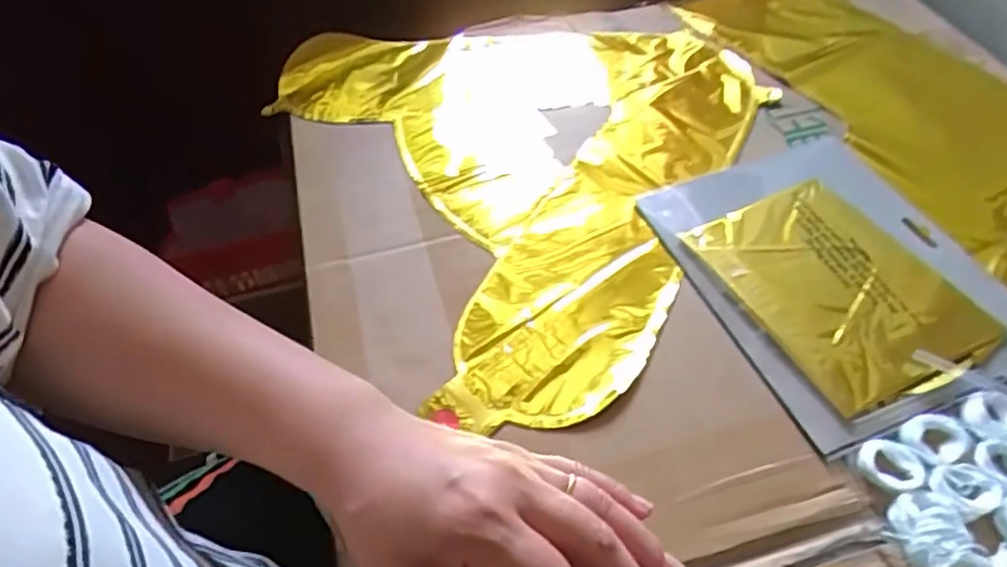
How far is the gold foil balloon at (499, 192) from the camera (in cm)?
49.8
